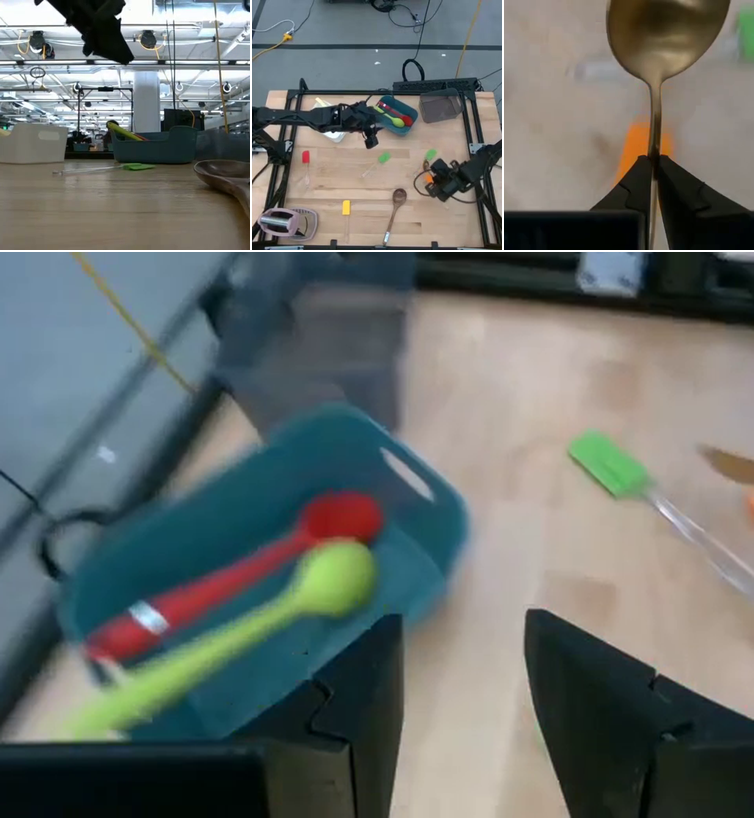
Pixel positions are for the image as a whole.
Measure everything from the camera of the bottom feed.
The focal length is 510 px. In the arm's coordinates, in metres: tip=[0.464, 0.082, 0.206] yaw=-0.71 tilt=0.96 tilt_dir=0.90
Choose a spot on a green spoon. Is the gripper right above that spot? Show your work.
Green spoon: at (245, 630)
Spot straight below the gripper: (457, 787)
Gap right in the picture ≈ -0.108 m
Gap up in the picture ≈ 0.067 m
Picture right, in the arm's axes = (cos(yaw), sin(yaw)) = (cos(-0.71), sin(-0.71)) = (0.758, -0.652)
Picture up, in the arm's axes = (-sin(yaw), cos(yaw)) = (0.652, 0.758)
Move = gap right × picture right + gap up × picture up = -0.108 × (0.758, -0.652) + 0.067 × (0.652, 0.758) = (-0.038, 0.121) m
Goal = tip + move = (0.464, 0.082) + (-0.038, 0.121) = (0.426, 0.203) m
Distance to move = √((-0.038)² + 0.121²) = 0.127 m
Lined up (within 0.02 m)? 0.127 ≥ 0.02, so no
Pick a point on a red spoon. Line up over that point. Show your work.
Red spoon: at (235, 573)
Spot straight below the gripper: (457, 787)
Gap right in the picture ≈ -0.130 m
Gap up in the picture ≈ 0.115 m
Picture right, in the arm's axes = (cos(yaw), sin(yaw)) = (cos(-0.71), sin(-0.71)) = (0.758, -0.652)
Picture up, in the arm's axes = (-sin(yaw), cos(yaw)) = (0.652, 0.758)
Move = gap right × picture right + gap up × picture up = -0.130 × (0.758, -0.652) + 0.115 × (0.652, 0.758) = (-0.024, 0.172) m
Goal = tip + move = (0.464, 0.082) + (-0.024, 0.172) = (0.440, 0.254) m
Distance to move = √((-0.024)² + 0.172²) = 0.174 m
Lined up already (within 0.02 m)? 0.174 ≥ 0.02, so no
